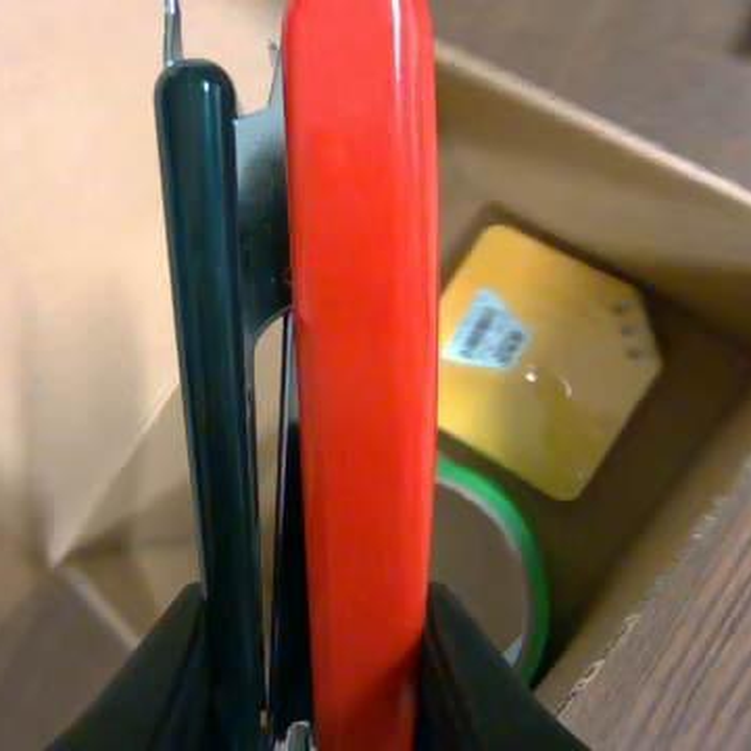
Exceeds 2 inches in width: the white barcode label? Reply YES or NO.
Answer: NO
Guess how far the white barcode label is from the lens. In inches, please. Roughly is fine. Don't use digits.
Answer: Ten inches
